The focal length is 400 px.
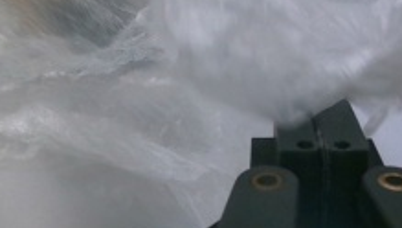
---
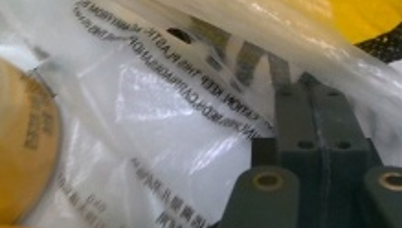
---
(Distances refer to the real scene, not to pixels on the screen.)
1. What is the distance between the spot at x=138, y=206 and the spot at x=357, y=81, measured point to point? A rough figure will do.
67mm.
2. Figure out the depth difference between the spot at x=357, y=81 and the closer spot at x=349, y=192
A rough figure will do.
31mm.
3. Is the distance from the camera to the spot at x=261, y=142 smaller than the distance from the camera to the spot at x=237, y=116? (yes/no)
Yes.
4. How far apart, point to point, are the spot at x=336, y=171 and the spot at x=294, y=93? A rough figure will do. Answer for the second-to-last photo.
36mm.
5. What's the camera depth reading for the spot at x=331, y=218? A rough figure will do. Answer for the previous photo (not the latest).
79mm.
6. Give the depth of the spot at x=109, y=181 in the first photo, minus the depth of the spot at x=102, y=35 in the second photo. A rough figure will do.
118mm.
